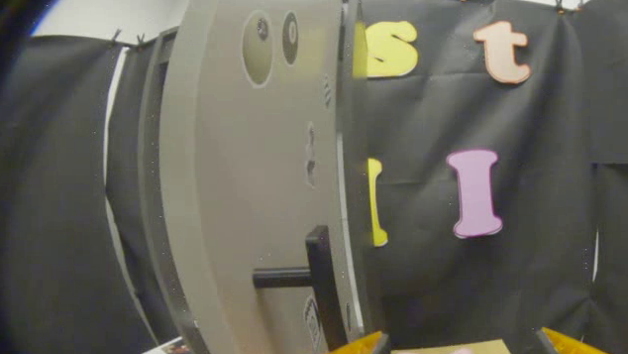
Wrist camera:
viewer distance to pixel x=475, y=64	84.0 centimeters
farther-by pixel x=484, y=2 vs pixel x=348, y=43	38.8 centimeters
pixel x=617, y=317 depth (from camera)	52.2 centimeters
pixel x=449, y=118 z distance from camera	86.6 centimeters
camera depth of pixel x=465, y=319	83.8 centimeters
pixel x=487, y=261 depth estimate	81.9 centimeters
